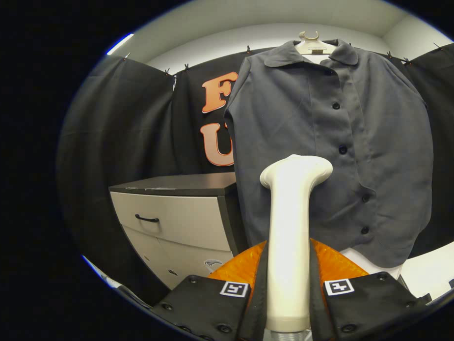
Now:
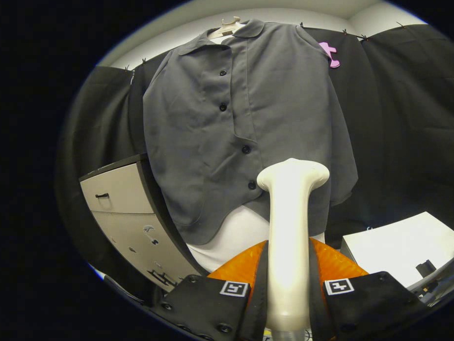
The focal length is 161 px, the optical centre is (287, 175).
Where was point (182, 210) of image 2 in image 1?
hidden
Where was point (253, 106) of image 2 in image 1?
[373, 153]
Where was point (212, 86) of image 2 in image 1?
[328, 121]
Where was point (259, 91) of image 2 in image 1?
[376, 136]
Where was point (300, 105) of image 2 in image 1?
[411, 156]
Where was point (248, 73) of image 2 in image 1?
[363, 113]
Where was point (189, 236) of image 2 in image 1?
hidden
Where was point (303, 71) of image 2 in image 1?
[410, 119]
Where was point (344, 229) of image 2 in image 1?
hidden
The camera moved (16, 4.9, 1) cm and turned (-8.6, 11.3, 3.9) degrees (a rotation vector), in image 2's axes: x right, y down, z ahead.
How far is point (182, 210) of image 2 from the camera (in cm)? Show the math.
In image 1: hidden, so can't triangulate
Estimated depth ≈ 29.4 cm
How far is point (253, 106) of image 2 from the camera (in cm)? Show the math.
In image 1: (373, 153)
Lens distortion: too large to triangulate
Estimated depth ≈ 26.6 cm
